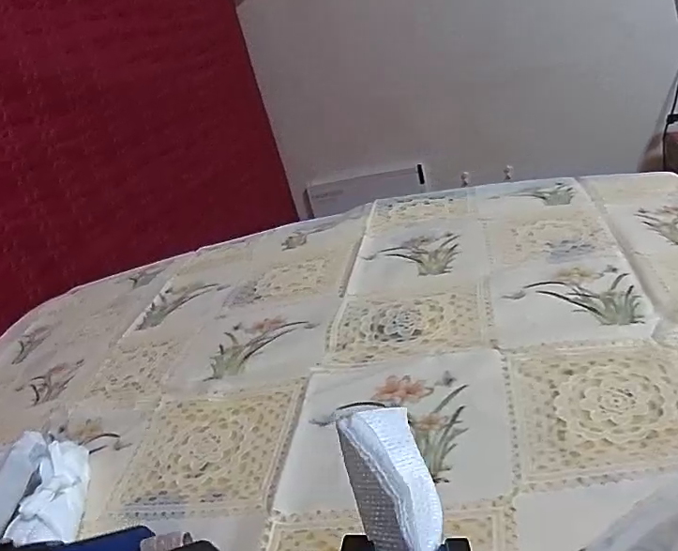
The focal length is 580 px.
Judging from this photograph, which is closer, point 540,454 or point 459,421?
point 540,454

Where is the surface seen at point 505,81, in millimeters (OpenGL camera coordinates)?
(472, 595, -1609)

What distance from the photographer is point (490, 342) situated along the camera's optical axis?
0.997 feet

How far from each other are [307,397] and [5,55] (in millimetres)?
966

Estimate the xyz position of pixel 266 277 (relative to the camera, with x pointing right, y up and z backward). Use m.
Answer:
(-0.060, -0.001, -0.479)

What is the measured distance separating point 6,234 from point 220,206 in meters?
0.704

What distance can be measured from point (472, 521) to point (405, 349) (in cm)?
13.2

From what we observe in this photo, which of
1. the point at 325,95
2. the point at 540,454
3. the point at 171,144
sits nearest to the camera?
the point at 540,454

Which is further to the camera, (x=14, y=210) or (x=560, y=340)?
(x=14, y=210)

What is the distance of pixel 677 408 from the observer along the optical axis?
0.218 metres

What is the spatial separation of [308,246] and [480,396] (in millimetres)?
276

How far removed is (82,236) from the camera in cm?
103.3

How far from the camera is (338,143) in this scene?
1.855 metres

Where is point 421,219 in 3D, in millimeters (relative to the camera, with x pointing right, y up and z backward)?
(71, 50, -504)

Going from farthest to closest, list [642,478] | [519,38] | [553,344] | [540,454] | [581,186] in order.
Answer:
[519,38]
[581,186]
[553,344]
[540,454]
[642,478]

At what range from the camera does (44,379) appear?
451mm

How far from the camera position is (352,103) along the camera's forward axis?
178.8cm

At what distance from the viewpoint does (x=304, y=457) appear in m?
0.262

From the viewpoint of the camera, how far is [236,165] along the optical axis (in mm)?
1625

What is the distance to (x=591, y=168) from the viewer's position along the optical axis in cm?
161.8

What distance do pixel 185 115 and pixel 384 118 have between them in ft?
2.107

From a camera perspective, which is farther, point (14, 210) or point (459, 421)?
point (14, 210)

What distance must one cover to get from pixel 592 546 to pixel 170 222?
1248 millimetres
